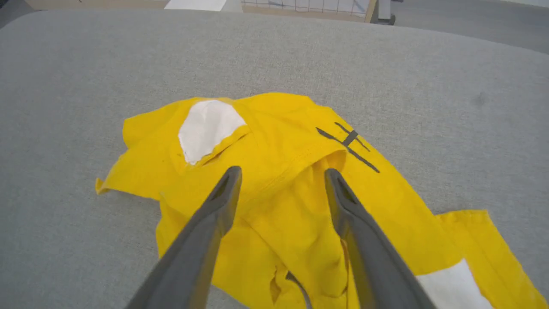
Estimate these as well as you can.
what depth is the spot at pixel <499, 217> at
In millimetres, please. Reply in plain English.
The depth is 167 mm.

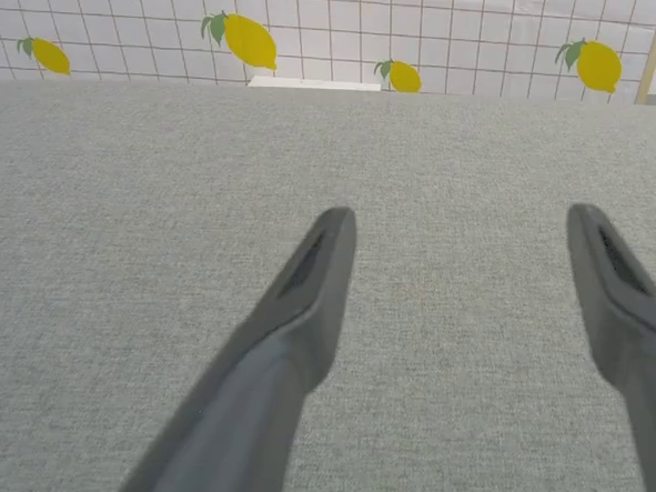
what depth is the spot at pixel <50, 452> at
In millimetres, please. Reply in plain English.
The depth is 201 mm.

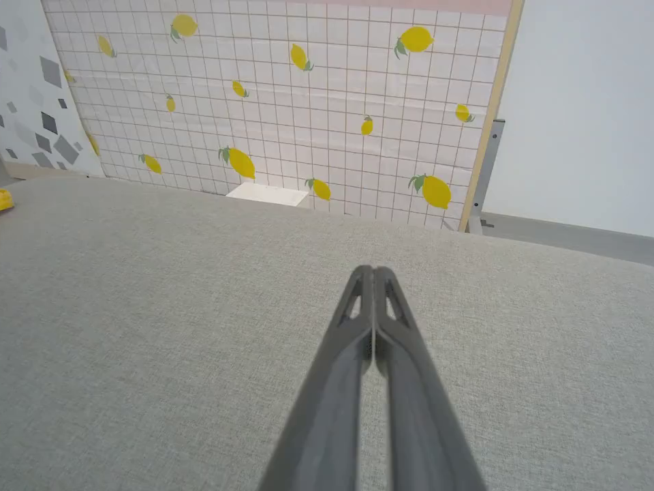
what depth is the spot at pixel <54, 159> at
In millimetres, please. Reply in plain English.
The depth is 1306 mm.

